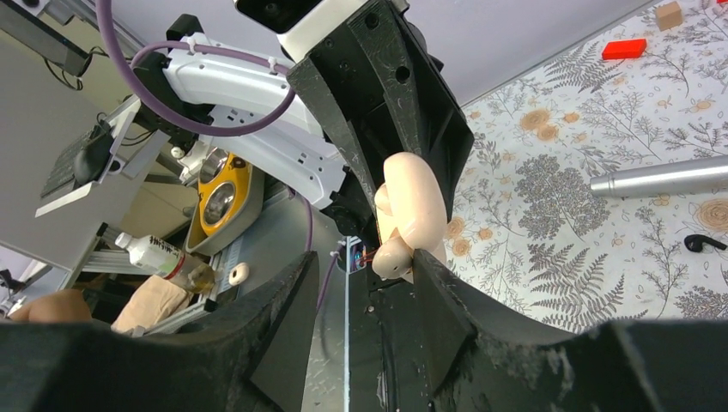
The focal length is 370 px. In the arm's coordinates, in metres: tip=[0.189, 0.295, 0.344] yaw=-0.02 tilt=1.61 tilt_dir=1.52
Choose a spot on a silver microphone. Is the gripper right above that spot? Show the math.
Silver microphone: pixel (699, 175)
Going straight down, the gripper lands at: (375, 264)
Offset right in the picture ~ 0.205 m
Offset up in the picture ~ 0.196 m
Picture right, in the arm's axes = (cos(yaw), sin(yaw)) = (cos(-0.02), sin(-0.02)) = (1.000, -0.020)
Picture up, in the arm's axes = (-sin(yaw), cos(yaw)) = (0.020, 1.000)
Move = offset right * picture right + offset up * picture up = 0.205 * (1.000, -0.020) + 0.196 * (0.020, 1.000) = (0.209, 0.192) m
Goal = tip + move = (0.189, 0.295) + (0.209, 0.192) = (0.398, 0.487) m
Length of the move = sqrt(0.209**2 + 0.192**2) = 0.284 m
Lined up (within 0.02 m)? 0.284 >= 0.02, so no
